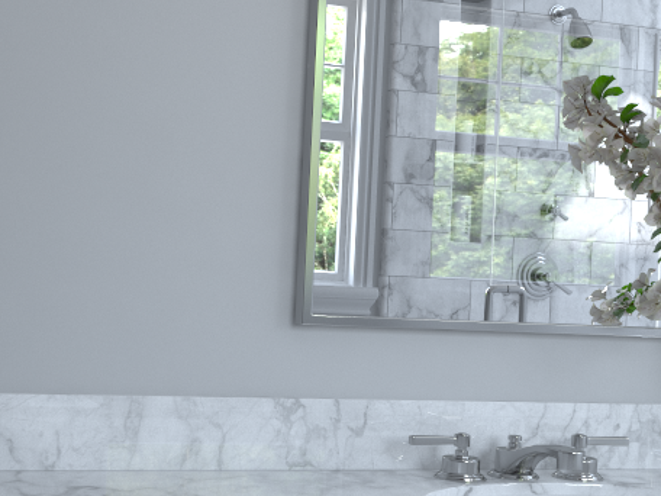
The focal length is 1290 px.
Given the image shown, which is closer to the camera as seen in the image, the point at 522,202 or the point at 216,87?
the point at 216,87

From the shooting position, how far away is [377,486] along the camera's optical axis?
1.86 metres

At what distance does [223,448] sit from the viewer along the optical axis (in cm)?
192

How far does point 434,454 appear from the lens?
6.71 ft

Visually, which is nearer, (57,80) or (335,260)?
(57,80)

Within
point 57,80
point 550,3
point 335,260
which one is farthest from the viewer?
point 550,3

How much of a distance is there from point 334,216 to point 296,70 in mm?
234

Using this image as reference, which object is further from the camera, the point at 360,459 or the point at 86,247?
the point at 360,459

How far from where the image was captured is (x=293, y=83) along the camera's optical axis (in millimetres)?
1980

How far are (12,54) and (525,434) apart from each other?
3.29ft

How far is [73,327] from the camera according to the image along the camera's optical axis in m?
1.86

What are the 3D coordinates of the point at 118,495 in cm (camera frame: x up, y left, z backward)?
(-32, 28, -167)

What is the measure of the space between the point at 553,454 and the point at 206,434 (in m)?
0.51

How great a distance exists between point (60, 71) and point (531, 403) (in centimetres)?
92

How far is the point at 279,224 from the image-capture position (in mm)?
1973

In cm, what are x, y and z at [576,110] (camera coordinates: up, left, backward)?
(22, -40, -213)

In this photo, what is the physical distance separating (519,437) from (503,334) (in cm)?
18

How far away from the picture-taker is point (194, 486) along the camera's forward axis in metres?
1.77

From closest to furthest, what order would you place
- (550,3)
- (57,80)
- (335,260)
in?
(57,80)
(335,260)
(550,3)

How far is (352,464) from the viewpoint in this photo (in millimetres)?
1995

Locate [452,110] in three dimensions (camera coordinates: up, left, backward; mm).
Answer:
(217, -194, -2047)

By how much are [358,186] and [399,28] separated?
0.85ft

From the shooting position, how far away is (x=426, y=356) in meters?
2.06
